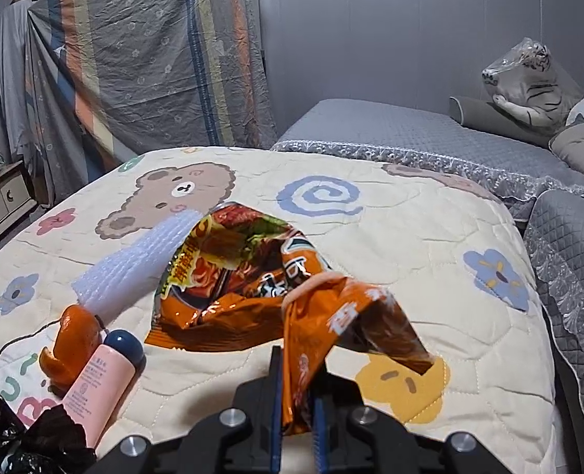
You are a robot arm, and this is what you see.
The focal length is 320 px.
Say the depth of the surface at (441,407). Roughly is fine. Answer: approx. 16 cm
the camera and the surface at (342,139) less than 70 cm apart? Answer: nope
distance camera the surface at (146,192)
Roughly is fine. Answer: approx. 47 cm
ok so the surface at (360,6) and the surface at (532,117), which one is further away from the camera in this shot Answer: the surface at (360,6)
What's the distance between the surface at (342,139) and the surface at (146,192)? Roughly is fine. Answer: approx. 76 cm
Judge whether the surface at (119,278) lies more than 40 cm away from the camera. Answer: nope
What is the depth value of the surface at (38,257)? Roughly is fine. Answer: approx. 34 cm
Please determine how far apart the surface at (532,117) and the surface at (119,278) are. Roughly is fine. Answer: approx. 189 cm
